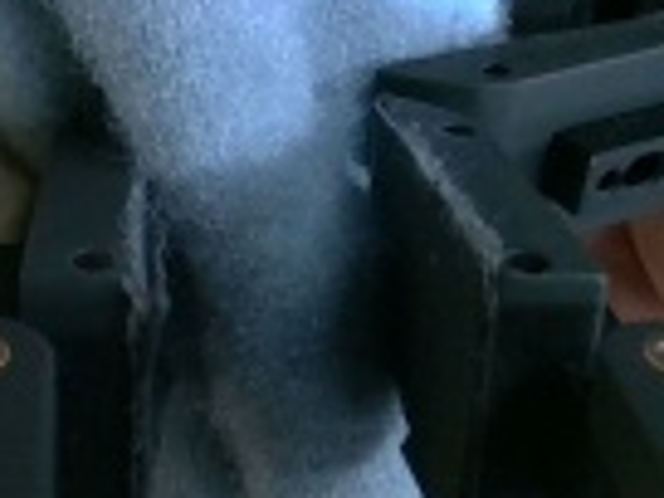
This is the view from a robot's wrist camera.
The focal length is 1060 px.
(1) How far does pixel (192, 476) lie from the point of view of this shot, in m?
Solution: 0.094
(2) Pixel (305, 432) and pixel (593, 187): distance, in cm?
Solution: 4.6
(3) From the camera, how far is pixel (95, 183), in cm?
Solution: 8.2
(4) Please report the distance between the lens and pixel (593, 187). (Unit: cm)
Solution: 11.9
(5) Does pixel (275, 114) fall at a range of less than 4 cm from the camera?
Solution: No.
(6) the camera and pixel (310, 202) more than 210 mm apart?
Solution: No.
